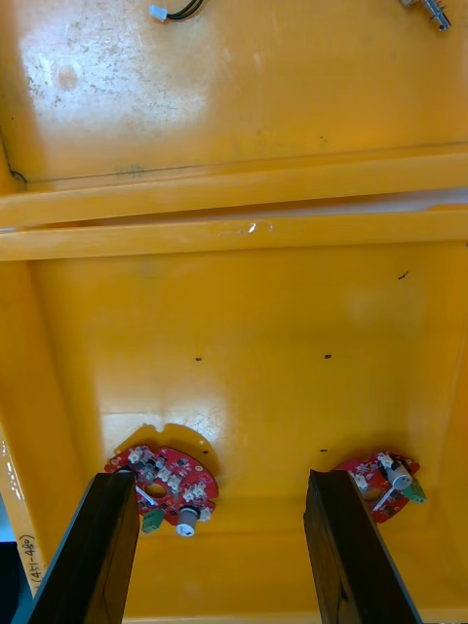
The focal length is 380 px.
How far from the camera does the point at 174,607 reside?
11.52 inches

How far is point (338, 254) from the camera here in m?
0.254

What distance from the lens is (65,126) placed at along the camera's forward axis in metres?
0.229

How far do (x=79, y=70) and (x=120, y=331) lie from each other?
165mm

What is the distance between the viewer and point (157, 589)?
1.001 ft

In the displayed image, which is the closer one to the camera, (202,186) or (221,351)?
(202,186)

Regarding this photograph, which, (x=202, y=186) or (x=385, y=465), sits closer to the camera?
(x=202, y=186)

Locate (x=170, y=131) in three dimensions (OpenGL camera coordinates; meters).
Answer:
(-0.033, 0.103, -0.230)

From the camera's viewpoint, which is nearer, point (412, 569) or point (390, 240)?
point (390, 240)

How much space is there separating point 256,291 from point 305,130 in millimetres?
105

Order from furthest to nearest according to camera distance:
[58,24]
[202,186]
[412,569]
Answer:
[412,569] → [58,24] → [202,186]

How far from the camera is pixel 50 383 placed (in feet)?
0.918

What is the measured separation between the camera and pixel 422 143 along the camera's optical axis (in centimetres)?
23.1

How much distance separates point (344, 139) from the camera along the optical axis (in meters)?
0.231

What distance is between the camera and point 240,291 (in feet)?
0.864

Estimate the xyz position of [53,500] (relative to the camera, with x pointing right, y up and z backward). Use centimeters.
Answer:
(-12.7, -14.6, -28.0)

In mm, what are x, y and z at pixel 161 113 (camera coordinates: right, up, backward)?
(-38, 113, -227)

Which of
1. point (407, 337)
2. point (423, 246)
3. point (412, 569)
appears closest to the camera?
point (423, 246)

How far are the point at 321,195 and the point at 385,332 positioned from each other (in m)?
0.138

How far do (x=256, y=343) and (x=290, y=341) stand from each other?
0.024 m

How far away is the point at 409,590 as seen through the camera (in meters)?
0.296

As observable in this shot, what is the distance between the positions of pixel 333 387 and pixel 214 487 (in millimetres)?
126

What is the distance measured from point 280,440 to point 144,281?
0.165m
